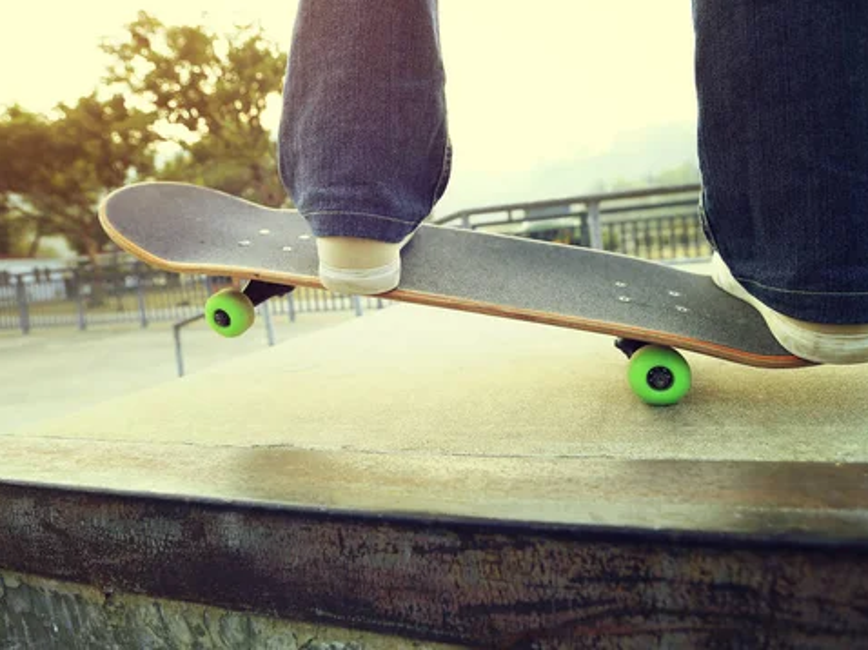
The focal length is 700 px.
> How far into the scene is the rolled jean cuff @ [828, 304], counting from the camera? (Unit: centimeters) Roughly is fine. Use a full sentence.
In this image, the depth of the rolled jean cuff @ [828, 304] is roughly 60 centimeters.
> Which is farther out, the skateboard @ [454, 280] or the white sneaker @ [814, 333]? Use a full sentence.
Comparing the white sneaker @ [814, 333] and the skateboard @ [454, 280], the more distant object is the skateboard.
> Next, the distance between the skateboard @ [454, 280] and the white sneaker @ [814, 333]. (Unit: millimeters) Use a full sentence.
The distance separating the skateboard @ [454, 280] and the white sneaker @ [814, 333] is roughly 359 millimeters.
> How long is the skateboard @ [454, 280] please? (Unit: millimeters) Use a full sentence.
The length of the skateboard @ [454, 280] is about 861 millimeters.
